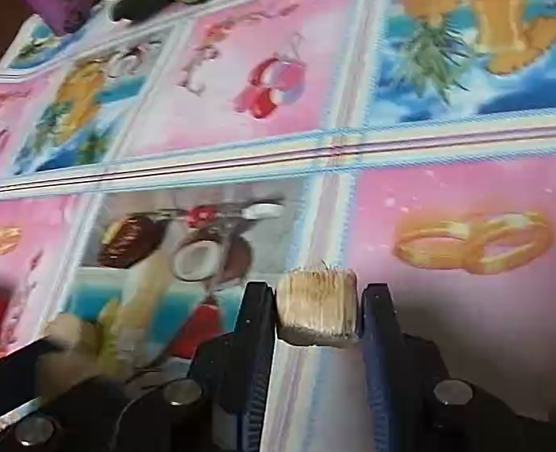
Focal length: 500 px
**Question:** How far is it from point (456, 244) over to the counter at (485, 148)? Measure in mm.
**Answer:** Roughly 38 millimetres

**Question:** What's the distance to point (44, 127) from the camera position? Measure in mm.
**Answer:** Roughly 342 millimetres

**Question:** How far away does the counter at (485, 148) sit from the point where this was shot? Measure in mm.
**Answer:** Roughly 161 millimetres

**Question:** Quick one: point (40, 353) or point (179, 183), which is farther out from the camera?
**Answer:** Point (179, 183)

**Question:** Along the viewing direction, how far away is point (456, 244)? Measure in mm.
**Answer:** Roughly 150 millimetres

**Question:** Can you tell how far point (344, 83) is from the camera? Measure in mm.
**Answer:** Roughly 211 millimetres

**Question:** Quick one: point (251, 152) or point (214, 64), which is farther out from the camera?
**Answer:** Point (214, 64)

